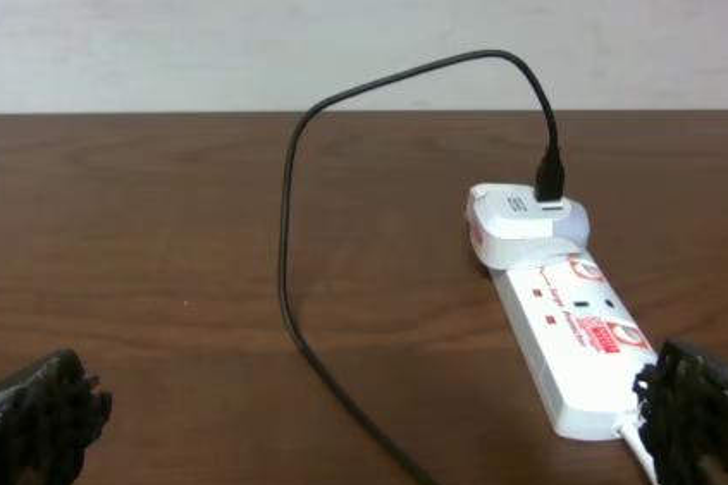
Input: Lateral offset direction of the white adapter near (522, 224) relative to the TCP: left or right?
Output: Right
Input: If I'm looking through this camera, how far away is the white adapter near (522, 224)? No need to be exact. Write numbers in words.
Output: Thirty-four centimetres
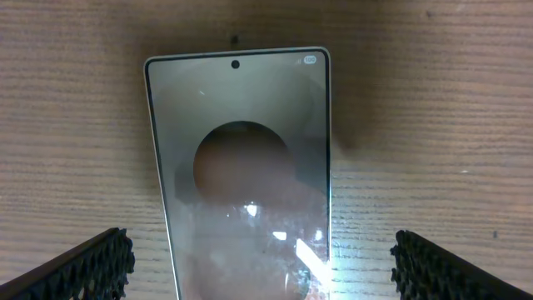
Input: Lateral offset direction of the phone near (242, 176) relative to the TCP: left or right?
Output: Left
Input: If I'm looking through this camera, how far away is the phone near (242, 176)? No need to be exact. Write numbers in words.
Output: Twelve centimetres
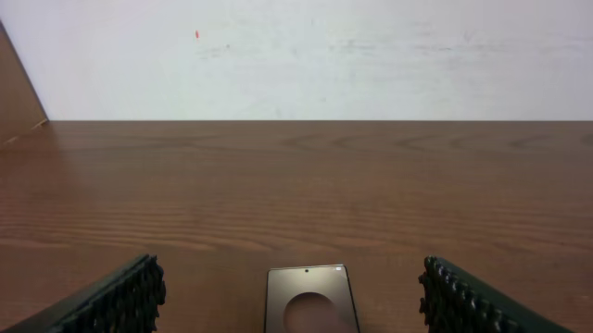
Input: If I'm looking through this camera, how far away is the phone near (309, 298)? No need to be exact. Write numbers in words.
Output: Twenty-seven centimetres
